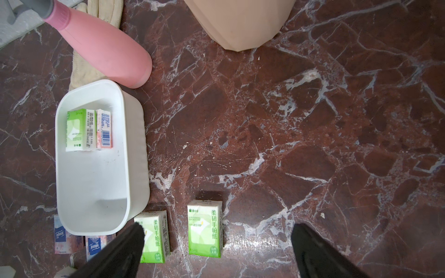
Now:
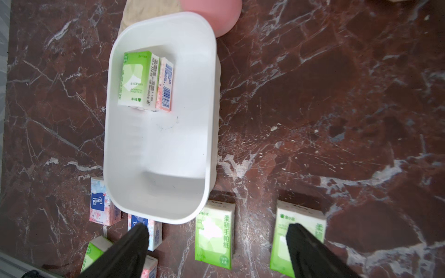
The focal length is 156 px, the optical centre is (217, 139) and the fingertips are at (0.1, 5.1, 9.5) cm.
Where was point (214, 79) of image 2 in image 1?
[125, 123]
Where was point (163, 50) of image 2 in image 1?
[99, 103]
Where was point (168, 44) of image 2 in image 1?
[102, 98]
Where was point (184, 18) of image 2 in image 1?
[103, 83]
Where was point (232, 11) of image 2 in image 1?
[141, 71]
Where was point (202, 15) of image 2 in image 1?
[114, 80]
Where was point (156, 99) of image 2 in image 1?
[96, 141]
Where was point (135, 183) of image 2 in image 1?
[91, 211]
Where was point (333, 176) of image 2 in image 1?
[226, 173]
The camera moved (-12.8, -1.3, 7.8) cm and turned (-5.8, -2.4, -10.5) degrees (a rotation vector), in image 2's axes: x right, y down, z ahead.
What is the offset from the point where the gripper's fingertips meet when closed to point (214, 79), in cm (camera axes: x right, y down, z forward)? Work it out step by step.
In image 1: (125, 123)
Lens distortion: small
Corrected for the turn = (125, 123) rotated by (5.8, 2.4, 10.5) degrees = (138, 91)
Disparity in x = 138 - 214 = -76 px
Pixels from centre = 138 - 217 = -79 px
Depth = (focal length * move right - pixels from centre * move ahead) / disparity = (156 * (-12.8) - (-79) * 7.8) / (-76) = (-1996.8 - (-616.2)) / (-76) = -1380.6 / (-76) = 18.2 cm
Right of the camera: about -0.4 cm
Down from the camera: about -6.6 cm
From the fingertips = (right, down, depth) - fingertips = (-0.4, -6.6, 18.2) - (0.1, 5.1, 9.5) = (-0.5, -11.7, 8.7) cm
If I closed now, would that point be between the fingertips? no
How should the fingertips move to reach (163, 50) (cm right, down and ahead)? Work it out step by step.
In image 1: (99, 103)
Lens distortion: small
Corrected for the turn = (99, 103) rotated by (5.8, 2.4, 10.5) degrees = (115, 67)
Disparity in x = 115 - 163 = -48 px
Pixels from centre = 115 - 217 = -102 px
Depth = (focal length * move right - pixels from centre * move ahead) / disparity = (156 * (-12.8) - (-102) * 7.8) / (-48) = (-1996.8 - (-795.6)) / (-48) = -1201.2 / (-48) = 25.0 cm
Right of the camera: about -8.6 cm
Down from the camera: about -13.4 cm
From the fingertips = (right, down, depth) - fingertips = (-8.6, -13.4, 25.0) - (0.1, 5.1, 9.5) = (-8.7, -18.5, 15.5) cm
If I closed now, would that point be between the fingertips? no
